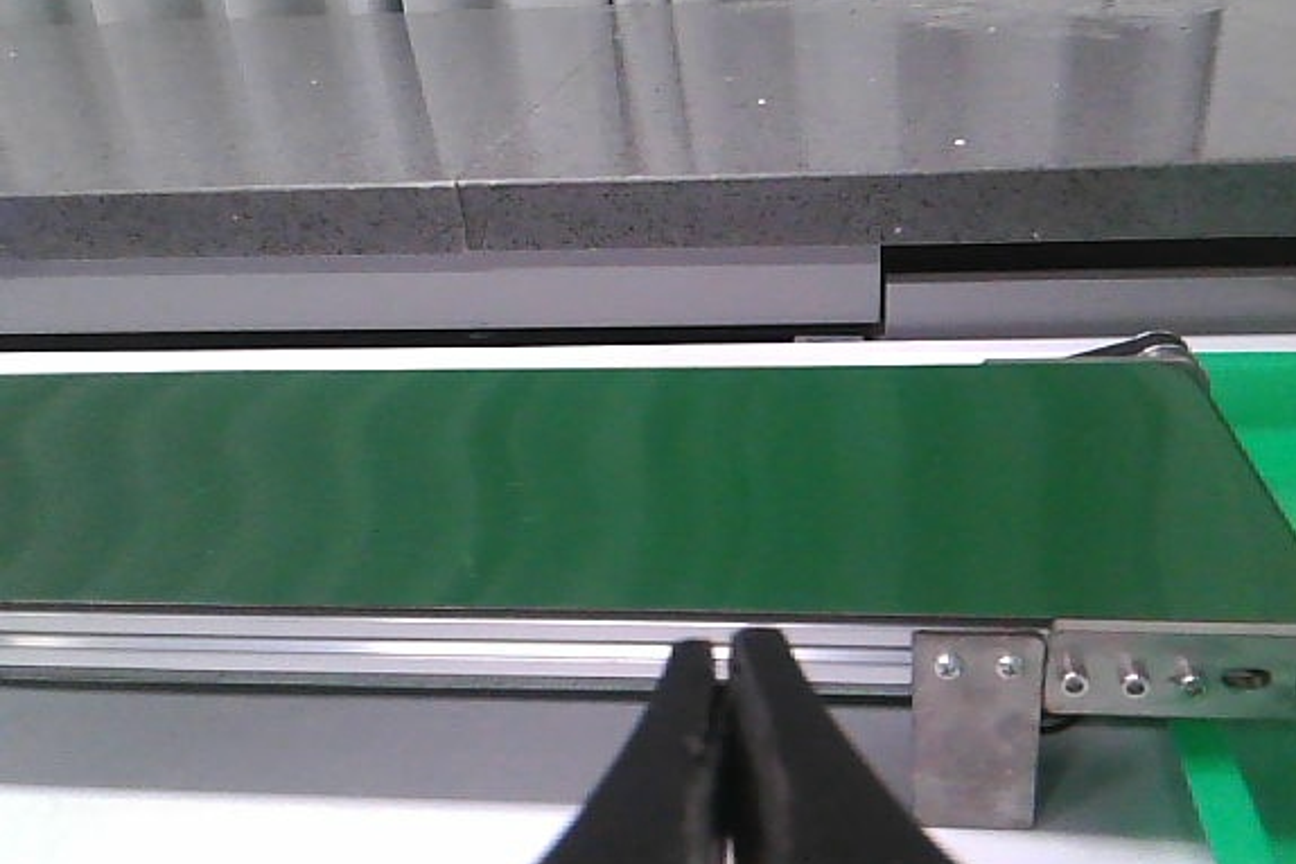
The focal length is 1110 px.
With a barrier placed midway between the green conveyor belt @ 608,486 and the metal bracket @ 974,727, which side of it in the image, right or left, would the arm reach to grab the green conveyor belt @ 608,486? left
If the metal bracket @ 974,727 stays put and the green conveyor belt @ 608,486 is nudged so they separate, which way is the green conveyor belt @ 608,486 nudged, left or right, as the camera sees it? left
